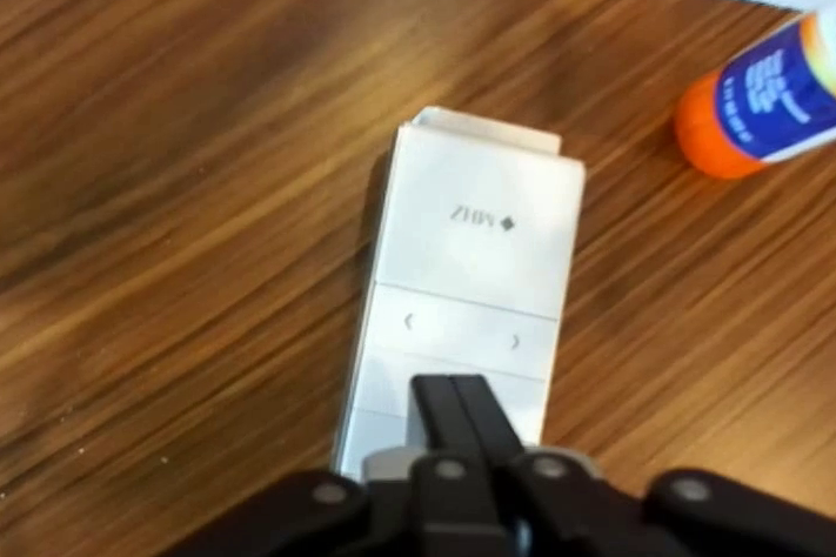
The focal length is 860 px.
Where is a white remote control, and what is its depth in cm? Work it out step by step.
Location: (479, 240)
Endpoints: (364, 288), (560, 320)
Span in pixels = √((560 - 364)² + (320 - 288)²) = 199 px
Real span ≈ 4.5 cm
Distance from the camera = focal length · real span / span in pixels = 860 · 4.5 / 199 = 19.4 cm
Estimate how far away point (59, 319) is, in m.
0.193
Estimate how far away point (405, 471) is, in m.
0.140
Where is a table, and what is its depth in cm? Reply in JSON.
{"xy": [7, 264], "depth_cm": 19.3}
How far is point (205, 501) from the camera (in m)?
0.195
